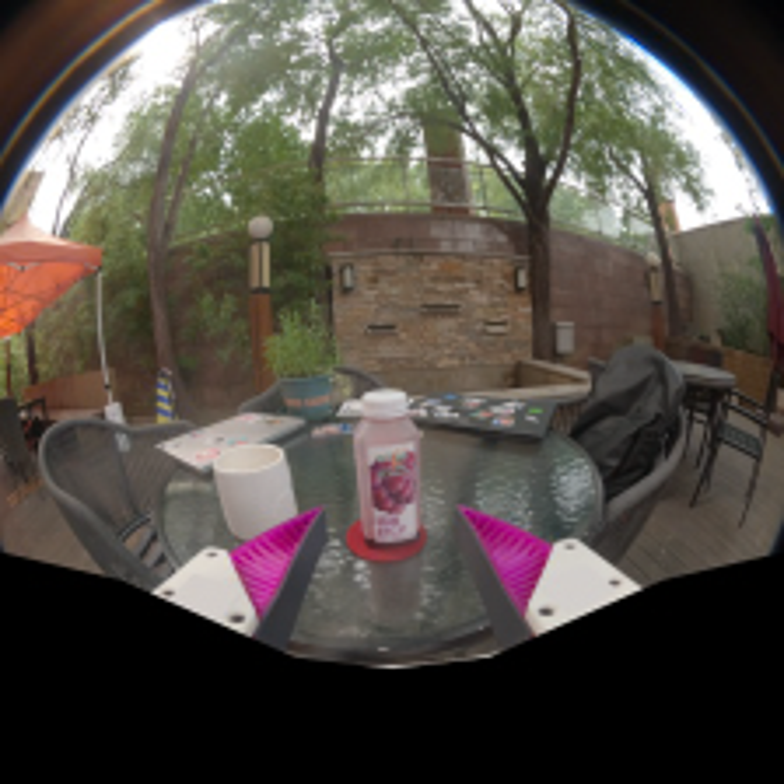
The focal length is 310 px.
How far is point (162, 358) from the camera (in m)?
2.612
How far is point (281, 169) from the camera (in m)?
2.470
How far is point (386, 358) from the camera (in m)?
3.301
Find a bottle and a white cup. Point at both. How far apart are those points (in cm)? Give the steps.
Bottle: at (386, 435), depth ≈ 27.4 cm
White cup: at (253, 481), depth ≈ 27.9 cm
Offset across the image ≈ 14.6 cm
Depth offset = 27.9 − 27.4 = 0.5 cm
Total distance = √(offset across the image² + depth offset²) = √(14.6² + 0.5²) = 14.6 cm
